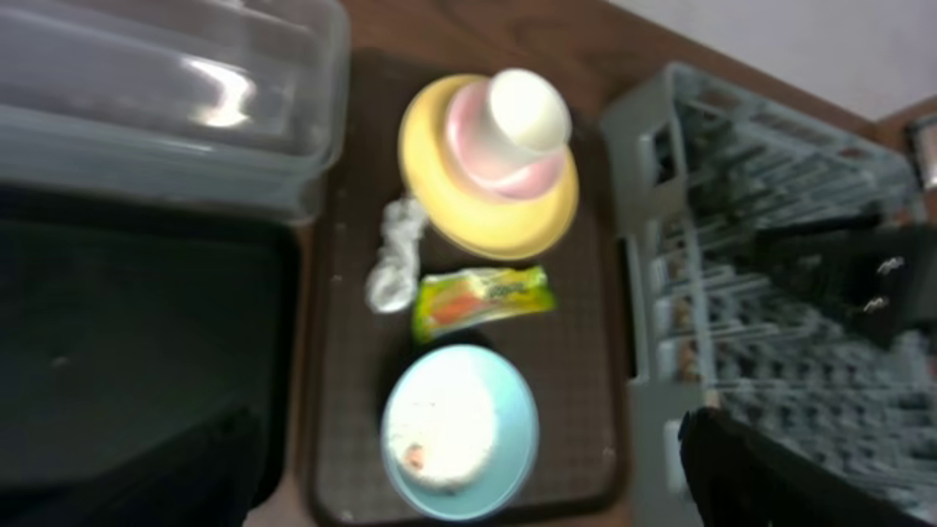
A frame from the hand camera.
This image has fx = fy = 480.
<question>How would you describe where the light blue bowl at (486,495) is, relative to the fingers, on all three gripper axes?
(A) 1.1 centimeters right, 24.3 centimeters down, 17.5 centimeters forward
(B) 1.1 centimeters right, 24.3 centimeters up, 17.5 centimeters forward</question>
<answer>A</answer>
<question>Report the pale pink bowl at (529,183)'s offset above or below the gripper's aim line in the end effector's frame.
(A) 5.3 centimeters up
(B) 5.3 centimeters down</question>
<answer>B</answer>
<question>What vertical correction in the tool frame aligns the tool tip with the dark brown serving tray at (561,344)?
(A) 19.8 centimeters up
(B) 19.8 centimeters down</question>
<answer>B</answer>
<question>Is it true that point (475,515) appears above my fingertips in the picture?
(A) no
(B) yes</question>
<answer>A</answer>
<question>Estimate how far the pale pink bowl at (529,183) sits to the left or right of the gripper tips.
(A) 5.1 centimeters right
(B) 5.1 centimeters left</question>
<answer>A</answer>
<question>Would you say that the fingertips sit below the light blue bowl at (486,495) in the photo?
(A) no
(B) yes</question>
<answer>A</answer>
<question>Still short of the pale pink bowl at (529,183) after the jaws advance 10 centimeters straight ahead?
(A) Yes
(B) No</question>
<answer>A</answer>
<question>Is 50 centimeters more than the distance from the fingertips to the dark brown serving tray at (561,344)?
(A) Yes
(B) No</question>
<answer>A</answer>
